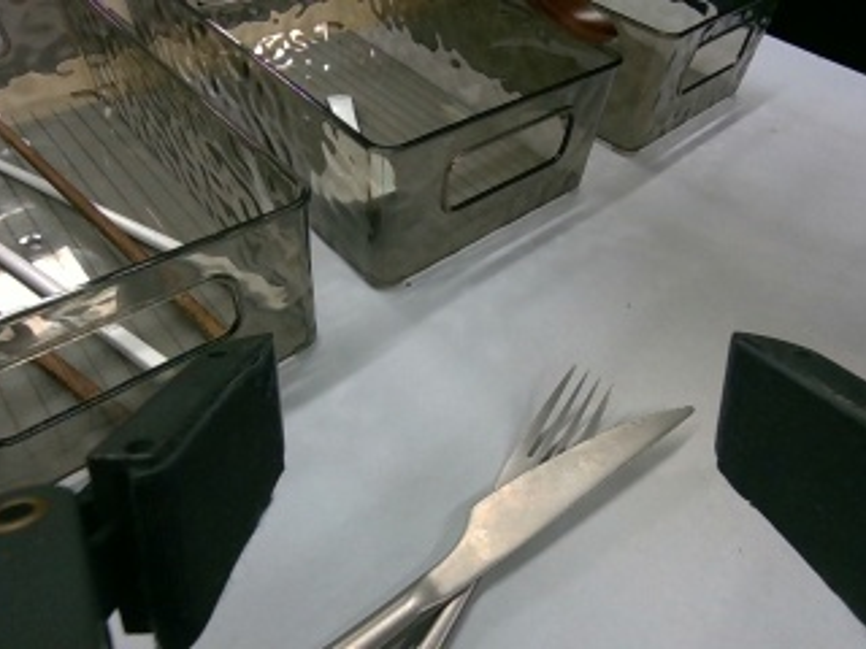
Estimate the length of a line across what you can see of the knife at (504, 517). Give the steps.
True size ≈ 1.9 cm
Endpoints: (487, 495), (523, 543)
Apparent size = √((523 − 487)² + (543 − 495)²) = 60 px
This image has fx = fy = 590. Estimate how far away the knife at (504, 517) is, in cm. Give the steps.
Distance from the camera = focal length × true size ÷ apparent size = 590 × 1.9 ÷ 60 = 18.7 cm
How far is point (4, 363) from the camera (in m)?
0.156
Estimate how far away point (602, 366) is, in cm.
25.8
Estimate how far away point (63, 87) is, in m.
0.348
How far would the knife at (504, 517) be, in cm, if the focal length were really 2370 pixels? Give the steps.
Distance from the camera = focal length × true size ÷ apparent size = 2370 × 1.9 ÷ 60 = 75.0 cm
